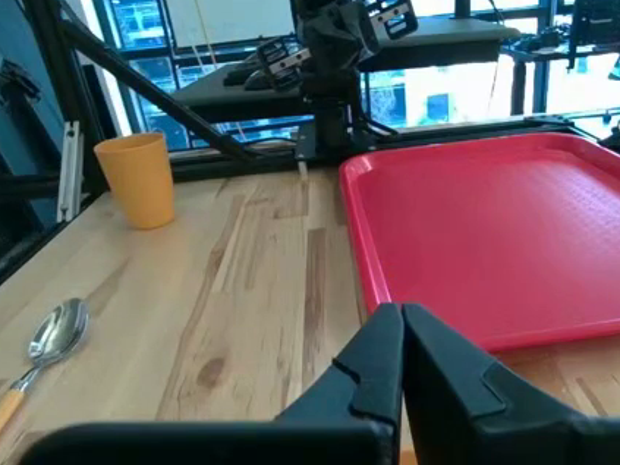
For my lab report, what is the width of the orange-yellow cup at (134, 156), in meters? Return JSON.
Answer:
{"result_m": 0.068}
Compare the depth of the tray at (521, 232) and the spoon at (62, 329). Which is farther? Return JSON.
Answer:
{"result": "tray"}
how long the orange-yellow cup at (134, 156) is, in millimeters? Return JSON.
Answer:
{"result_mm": 111}
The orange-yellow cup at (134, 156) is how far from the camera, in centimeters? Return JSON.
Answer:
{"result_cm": 53.3}
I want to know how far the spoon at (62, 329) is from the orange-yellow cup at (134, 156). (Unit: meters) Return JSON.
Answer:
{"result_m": 0.228}
